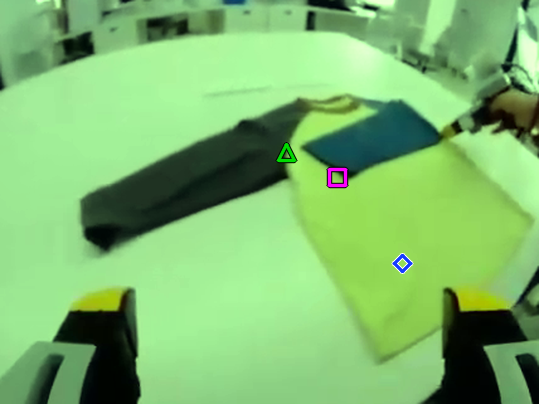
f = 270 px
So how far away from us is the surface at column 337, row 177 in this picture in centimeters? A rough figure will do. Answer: In camera coordinates, the surface at column 337, row 177 has a depth of 34 centimetres.
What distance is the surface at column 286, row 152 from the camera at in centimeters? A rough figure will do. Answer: In camera coordinates, the surface at column 286, row 152 has a depth of 37 centimetres.
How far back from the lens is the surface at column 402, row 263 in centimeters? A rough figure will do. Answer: The surface at column 402, row 263 has a depth from the camera of 25 centimetres.
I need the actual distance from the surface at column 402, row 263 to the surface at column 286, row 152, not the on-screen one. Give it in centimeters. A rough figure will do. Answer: Going straight from the surface at column 402, row 263 to the surface at column 286, row 152 covers 21 centimetres.
